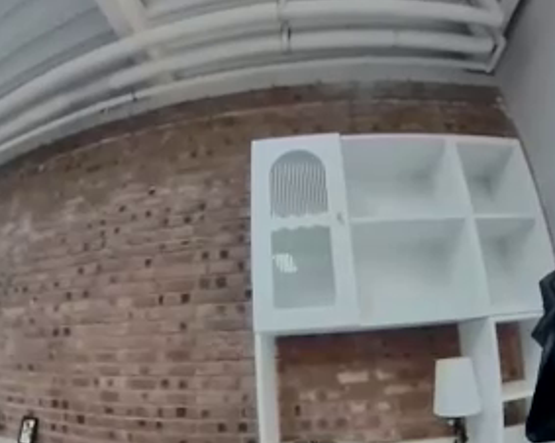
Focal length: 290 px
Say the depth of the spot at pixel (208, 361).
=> 41.9 in
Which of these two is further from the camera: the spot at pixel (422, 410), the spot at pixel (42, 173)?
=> the spot at pixel (42, 173)
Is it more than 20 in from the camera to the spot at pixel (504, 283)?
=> yes
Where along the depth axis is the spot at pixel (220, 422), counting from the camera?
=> 37.8 in
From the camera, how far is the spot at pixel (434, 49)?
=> 52.4 in
